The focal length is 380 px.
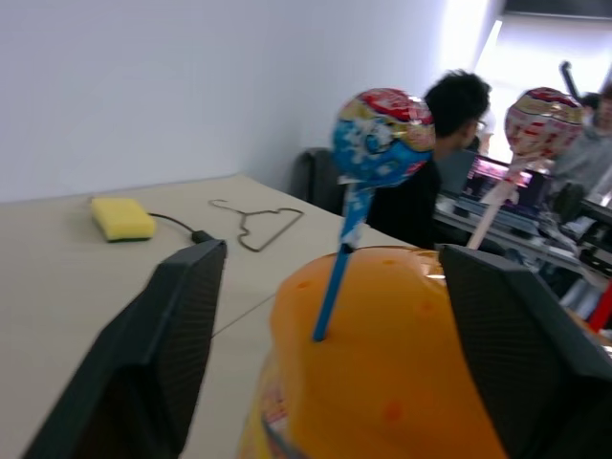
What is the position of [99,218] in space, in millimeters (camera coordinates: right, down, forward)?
(-301, -18, 547)

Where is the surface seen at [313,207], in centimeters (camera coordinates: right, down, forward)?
(1.8, -5.7, 92.7)

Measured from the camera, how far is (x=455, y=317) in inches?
3.74

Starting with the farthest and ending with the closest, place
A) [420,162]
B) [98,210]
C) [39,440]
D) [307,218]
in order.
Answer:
[307,218]
[98,210]
[420,162]
[39,440]

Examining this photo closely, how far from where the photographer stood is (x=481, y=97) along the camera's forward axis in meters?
1.057

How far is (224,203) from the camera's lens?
2.602 feet

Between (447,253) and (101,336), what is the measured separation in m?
0.085

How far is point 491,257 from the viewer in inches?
3.68

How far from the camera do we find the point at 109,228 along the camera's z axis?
1.707 feet

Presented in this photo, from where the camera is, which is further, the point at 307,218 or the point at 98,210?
the point at 307,218

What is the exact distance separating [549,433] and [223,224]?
2.196 feet

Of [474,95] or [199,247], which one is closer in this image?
[199,247]

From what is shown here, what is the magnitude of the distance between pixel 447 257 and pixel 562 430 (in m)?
0.049

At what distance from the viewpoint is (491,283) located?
0.258 ft

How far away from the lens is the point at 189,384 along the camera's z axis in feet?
0.243

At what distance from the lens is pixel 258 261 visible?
619 mm

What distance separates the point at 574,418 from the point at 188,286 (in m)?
0.072

